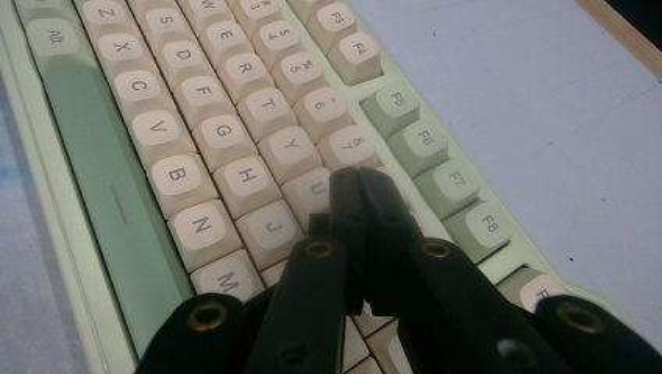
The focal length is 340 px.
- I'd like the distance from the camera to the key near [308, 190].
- 11.3 cm
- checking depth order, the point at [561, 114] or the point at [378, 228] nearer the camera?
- The point at [378, 228]
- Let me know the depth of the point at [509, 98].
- 21.0 cm
